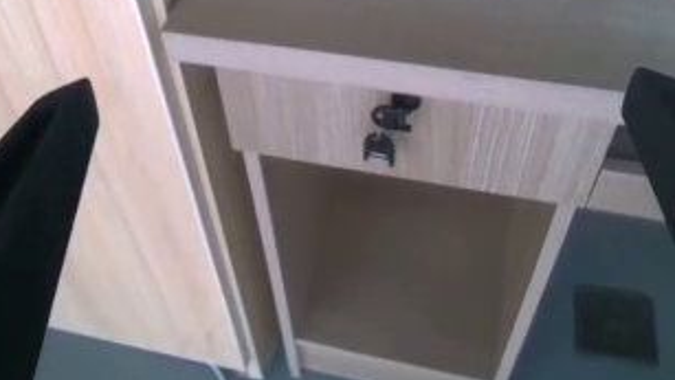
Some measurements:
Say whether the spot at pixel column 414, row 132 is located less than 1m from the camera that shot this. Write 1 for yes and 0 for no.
1
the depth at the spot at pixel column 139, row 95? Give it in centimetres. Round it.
Looks like 56cm.
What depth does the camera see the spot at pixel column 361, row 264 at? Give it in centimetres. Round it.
Its depth is about 103cm.
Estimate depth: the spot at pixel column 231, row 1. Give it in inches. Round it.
That's 20in.
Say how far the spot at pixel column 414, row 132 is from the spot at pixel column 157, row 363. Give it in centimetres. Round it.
Somewhere around 69cm.
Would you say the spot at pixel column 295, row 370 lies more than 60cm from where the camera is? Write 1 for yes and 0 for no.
1
